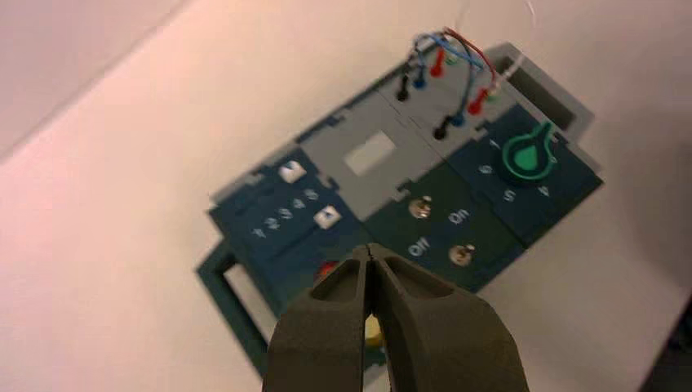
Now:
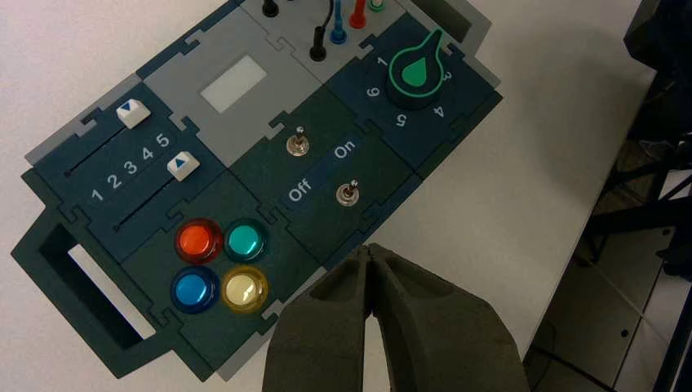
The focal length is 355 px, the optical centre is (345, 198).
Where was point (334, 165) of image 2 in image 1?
[449, 229]
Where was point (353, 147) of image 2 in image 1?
[467, 215]
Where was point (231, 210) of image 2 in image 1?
hidden
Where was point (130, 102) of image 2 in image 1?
[290, 162]
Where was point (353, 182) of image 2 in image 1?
[469, 246]
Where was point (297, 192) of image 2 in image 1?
[417, 248]
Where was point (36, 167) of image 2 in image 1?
[219, 207]
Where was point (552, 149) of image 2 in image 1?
[647, 228]
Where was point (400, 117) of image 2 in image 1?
[508, 192]
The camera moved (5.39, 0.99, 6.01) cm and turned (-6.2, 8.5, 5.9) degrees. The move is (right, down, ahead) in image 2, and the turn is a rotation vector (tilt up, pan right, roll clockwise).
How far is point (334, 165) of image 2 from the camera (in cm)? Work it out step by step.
Same point in image 1: (449, 229)
Lens distortion: small
Corrected for the turn = (449, 229) rotated by (6.2, -8.5, -5.9) degrees = (394, 182)
Parallax in x = 394 - 334 = 60 px
Pixels from centre = 394 - 345 = 49 px
Depth = (focal length · move right - pixels from centre · move ahead) / parallax = (355 · 5.39 - 49 · 6.01) / 60 = (1913.45 - 294.49) / 60 = 1618.96 / 60 = 27.0 cm
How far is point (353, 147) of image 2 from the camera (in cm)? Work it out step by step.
Same point in image 1: (467, 215)
Lens distortion: small
Corrected for the turn = (467, 215) rotated by (6.2, -8.5, -5.9) degrees = (410, 167)
Parallax in x = 410 - 353 = 57 px
Pixels from centre = 410 - 345 = 65 px
Depth = (focal length · move right - pixels from centre · move ahead) / parallax = (355 · 5.39 - 65 · 6.01) / 57 = (1913.45 - 390.65) / 57 = 1522.8 / 57 = 26.7 cm
